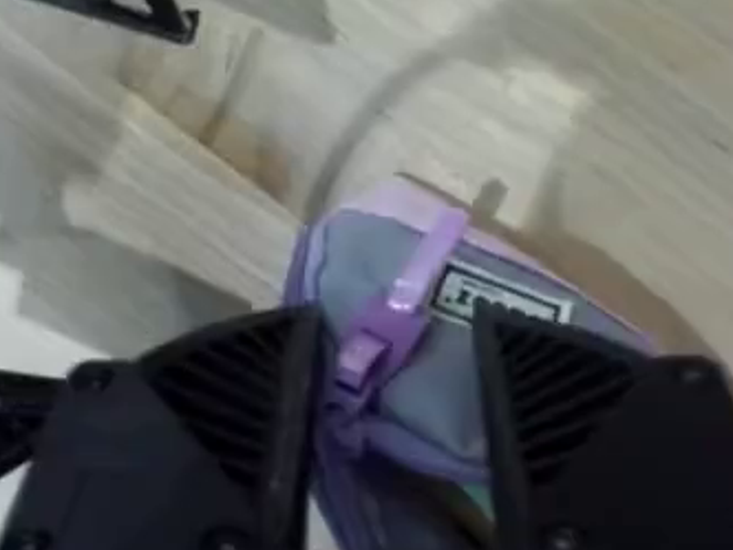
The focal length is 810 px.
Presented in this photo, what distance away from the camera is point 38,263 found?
1.036ft

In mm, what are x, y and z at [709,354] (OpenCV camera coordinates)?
(112, 26, 261)

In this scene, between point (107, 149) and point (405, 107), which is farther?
point (107, 149)

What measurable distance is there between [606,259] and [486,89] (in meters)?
0.07

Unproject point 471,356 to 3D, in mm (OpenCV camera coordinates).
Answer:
(27, 21, 207)

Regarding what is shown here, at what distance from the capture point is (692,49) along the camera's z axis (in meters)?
0.24

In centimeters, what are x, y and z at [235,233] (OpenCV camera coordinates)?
(-4.7, -1.5, 29.3)

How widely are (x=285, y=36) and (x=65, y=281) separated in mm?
129

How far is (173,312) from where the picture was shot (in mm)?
306

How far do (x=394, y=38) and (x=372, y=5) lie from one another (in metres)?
0.01

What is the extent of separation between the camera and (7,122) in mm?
305

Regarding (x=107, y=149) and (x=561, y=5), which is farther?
(x=107, y=149)

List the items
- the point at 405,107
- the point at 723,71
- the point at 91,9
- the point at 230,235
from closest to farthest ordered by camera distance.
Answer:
the point at 91,9 → the point at 723,71 → the point at 405,107 → the point at 230,235

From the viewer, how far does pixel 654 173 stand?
0.25 metres

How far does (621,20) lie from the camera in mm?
245

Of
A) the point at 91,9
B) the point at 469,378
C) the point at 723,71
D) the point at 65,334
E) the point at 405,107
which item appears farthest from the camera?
the point at 65,334

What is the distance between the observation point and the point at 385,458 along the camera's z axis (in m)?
0.21

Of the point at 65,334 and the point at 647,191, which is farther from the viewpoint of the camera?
the point at 65,334

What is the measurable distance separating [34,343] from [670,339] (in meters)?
0.24

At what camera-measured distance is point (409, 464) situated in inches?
8.33

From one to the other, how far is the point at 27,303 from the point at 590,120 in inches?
8.79

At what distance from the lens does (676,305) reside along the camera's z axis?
0.26 meters

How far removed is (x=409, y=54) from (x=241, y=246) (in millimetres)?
91
